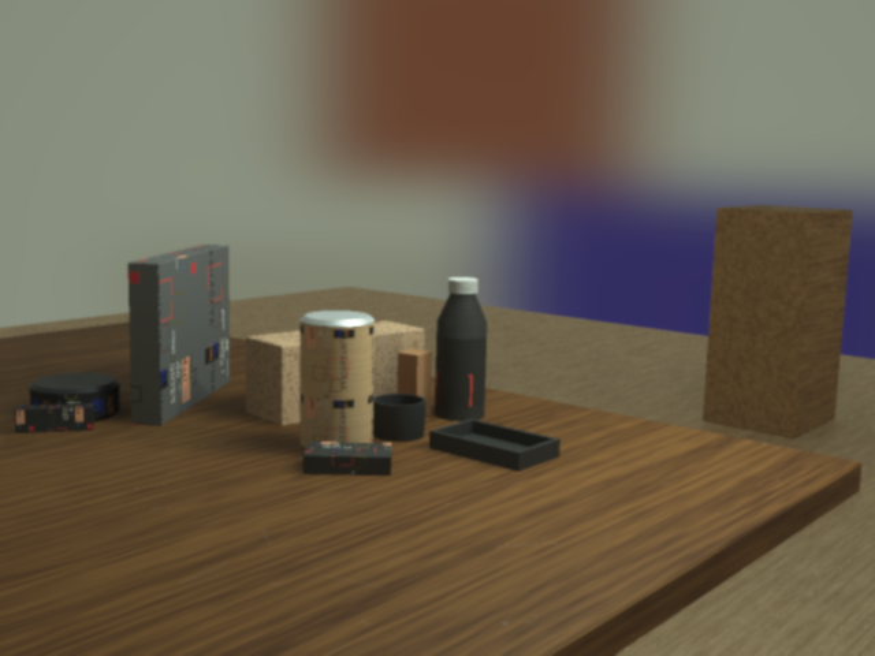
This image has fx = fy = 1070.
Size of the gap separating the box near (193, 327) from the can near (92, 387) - 0.027 m
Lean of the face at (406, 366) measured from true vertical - 0°
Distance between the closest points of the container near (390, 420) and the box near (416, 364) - 0.035 m
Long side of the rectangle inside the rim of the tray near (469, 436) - 0.094 m
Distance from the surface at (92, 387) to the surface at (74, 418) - 0.042 m
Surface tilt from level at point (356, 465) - 90°
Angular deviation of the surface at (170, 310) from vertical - 0°
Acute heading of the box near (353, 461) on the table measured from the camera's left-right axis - 1°
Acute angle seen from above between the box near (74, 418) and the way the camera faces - 76°
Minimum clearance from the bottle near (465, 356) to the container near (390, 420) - 0.052 m
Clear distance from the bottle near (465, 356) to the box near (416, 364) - 0.004 m
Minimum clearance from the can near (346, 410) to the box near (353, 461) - 0.011 m
